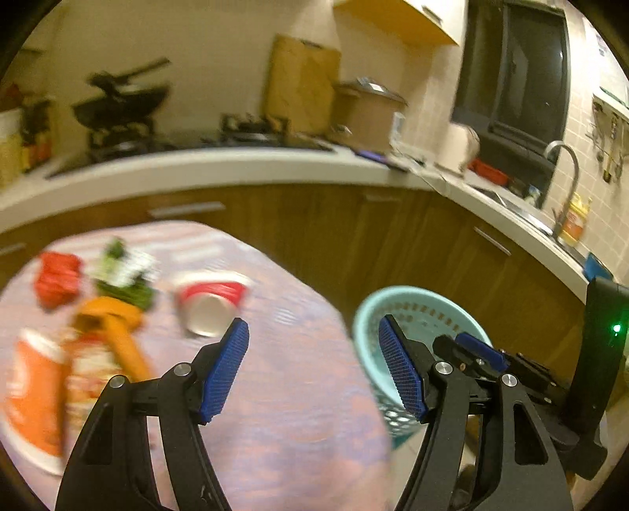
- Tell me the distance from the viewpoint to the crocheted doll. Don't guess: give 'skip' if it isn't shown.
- skip
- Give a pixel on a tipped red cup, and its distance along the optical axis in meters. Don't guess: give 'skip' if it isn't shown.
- (210, 305), 0.21 metres
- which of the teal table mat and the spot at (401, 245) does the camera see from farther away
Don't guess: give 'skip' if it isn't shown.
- skip
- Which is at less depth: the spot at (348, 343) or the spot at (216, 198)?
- The spot at (348, 343)
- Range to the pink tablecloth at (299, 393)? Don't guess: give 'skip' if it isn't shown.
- Roughly 0.19 metres
